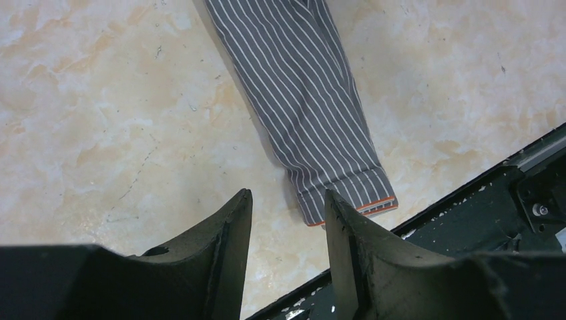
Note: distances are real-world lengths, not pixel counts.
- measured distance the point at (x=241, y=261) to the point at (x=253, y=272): 14.4 centimeters
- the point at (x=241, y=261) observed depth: 11.3 centimeters
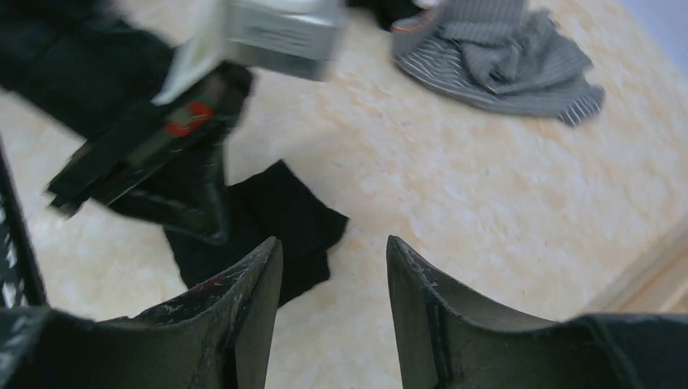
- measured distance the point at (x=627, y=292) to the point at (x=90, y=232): 44.4 centimeters
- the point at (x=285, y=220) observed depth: 26.0 centimeters
